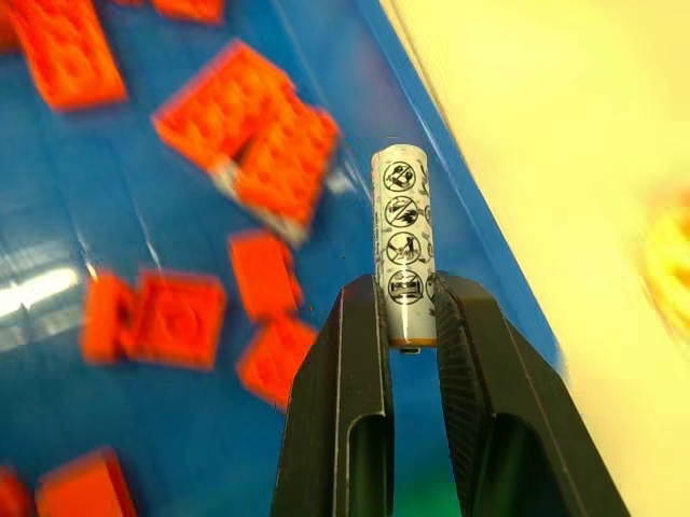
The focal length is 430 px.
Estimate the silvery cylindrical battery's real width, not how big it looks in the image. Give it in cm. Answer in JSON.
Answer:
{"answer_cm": 1.4}
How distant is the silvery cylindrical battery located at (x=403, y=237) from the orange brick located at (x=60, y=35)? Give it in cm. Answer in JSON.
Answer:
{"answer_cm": 18.6}
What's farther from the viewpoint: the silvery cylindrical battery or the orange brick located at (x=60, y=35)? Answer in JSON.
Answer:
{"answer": "orange brick"}
